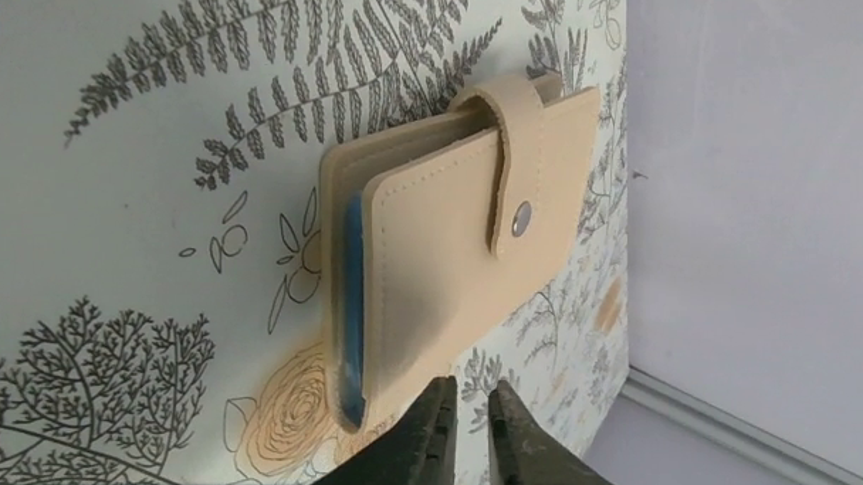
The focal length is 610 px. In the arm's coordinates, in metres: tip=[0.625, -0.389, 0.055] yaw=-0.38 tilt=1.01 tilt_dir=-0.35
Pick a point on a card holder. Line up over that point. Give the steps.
Card holder: pixel (469, 177)
Spot straight below the gripper: (414, 358)
Gap right in the picture ≈ 0.026 m
Gap up in the picture ≈ 0.040 m
Picture right, in the arm's axes = (cos(yaw), sin(yaw)) = (cos(-0.38), sin(-0.38)) = (0.929, -0.371)
Picture up, in the arm's axes = (-sin(yaw), cos(yaw)) = (0.371, 0.929)
Move = gap right × picture right + gap up × picture up = 0.026 × (0.929, -0.371) + 0.040 × (0.371, 0.929) = (0.039, 0.028) m
Target = tip + move = (0.625, -0.389) + (0.039, 0.028) = (0.664, -0.361) m
Length of the move = √(0.039² + 0.028²) = 0.048 m
Lined up already (within 0.02 m)? 0.048 ≥ 0.02, so no
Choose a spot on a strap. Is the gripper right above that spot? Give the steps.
Strap: pixel (507, 92)
Spot straight below the gripper: (414, 358)
Gap right in the picture ≈ 0.047 m
Gap up in the picture ≈ 0.050 m
Picture right, in the arm's axes = (cos(yaw), sin(yaw)) = (cos(-0.38), sin(-0.38)) = (0.929, -0.371)
Picture up, in the arm's axes = (-sin(yaw), cos(yaw)) = (0.371, 0.929)
Move = gap right × picture right + gap up × picture up = 0.047 × (0.929, -0.371) + 0.050 × (0.371, 0.929) = (0.062, 0.029) m
Target = tip + move = (0.625, -0.389) + (0.062, 0.029) = (0.687, -0.360) m
Length of the move = √(0.062² + 0.029²) = 0.068 m
Lined up (within 0.02 m)? 0.068 ≥ 0.02, so no
